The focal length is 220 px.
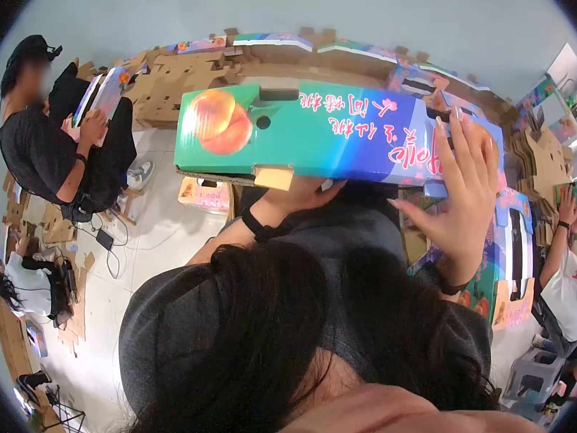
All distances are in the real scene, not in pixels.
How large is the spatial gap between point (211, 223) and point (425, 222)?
0.931m

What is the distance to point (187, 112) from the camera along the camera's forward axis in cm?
20.3

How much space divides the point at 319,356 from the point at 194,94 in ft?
0.947

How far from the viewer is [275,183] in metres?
0.210

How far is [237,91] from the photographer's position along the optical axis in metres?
0.195

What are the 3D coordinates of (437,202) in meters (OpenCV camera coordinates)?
(0.164, -0.015, 0.203)

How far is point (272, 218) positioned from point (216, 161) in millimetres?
187

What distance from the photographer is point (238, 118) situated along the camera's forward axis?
0.199m

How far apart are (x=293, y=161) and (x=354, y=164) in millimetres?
58

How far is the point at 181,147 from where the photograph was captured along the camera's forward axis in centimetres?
21.0

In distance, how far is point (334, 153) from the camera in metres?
0.197

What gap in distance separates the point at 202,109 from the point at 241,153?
0.069 meters

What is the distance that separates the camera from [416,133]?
18.5 cm

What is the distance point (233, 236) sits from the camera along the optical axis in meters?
0.375

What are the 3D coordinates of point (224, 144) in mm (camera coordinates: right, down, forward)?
(-63, -71, 204)

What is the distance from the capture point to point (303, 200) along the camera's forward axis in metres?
0.366

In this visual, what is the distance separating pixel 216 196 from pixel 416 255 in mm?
703

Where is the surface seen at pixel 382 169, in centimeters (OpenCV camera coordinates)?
(9.0, -4.5, 19.6)

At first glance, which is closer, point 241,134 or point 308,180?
point 241,134

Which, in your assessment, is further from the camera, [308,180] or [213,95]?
[308,180]
